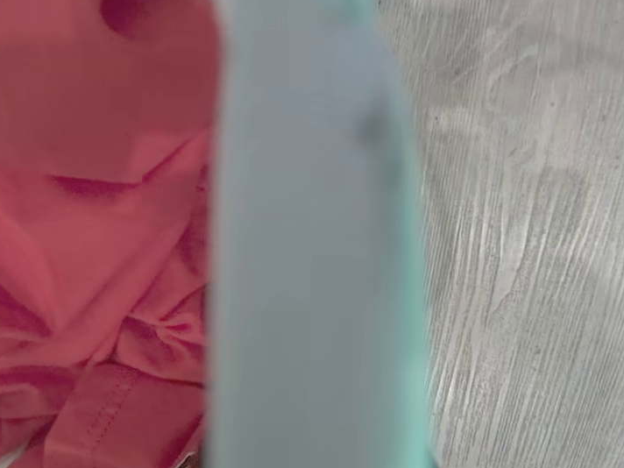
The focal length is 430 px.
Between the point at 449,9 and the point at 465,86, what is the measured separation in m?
0.047

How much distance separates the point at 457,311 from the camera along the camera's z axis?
29.7 centimetres

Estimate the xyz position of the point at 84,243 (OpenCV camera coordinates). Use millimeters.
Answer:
(-84, 3, 158)

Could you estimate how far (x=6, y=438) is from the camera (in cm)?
19.5

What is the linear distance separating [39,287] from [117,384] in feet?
0.175

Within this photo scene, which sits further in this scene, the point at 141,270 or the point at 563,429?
the point at 563,429

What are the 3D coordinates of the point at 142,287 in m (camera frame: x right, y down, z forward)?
(-0.068, 0.021, 0.173)

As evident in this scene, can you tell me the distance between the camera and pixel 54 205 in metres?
0.151

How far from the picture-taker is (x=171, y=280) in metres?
0.174

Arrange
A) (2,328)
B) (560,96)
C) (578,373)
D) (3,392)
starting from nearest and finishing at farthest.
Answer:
(2,328) < (3,392) < (560,96) < (578,373)

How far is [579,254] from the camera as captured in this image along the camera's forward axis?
27.6cm

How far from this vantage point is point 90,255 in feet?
0.525

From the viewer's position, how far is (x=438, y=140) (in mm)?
276

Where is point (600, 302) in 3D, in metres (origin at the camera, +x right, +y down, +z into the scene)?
(0.188, 0.045, 0.280)

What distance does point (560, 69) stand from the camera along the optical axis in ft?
0.843

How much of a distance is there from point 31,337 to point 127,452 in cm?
6.0

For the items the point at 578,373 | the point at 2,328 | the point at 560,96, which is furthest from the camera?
the point at 578,373

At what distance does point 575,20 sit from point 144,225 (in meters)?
0.266

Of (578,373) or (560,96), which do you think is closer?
(560,96)

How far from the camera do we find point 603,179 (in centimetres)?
26.5

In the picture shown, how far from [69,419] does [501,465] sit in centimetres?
29.3

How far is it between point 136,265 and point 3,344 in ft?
0.220

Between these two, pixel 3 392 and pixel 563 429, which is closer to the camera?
pixel 3 392
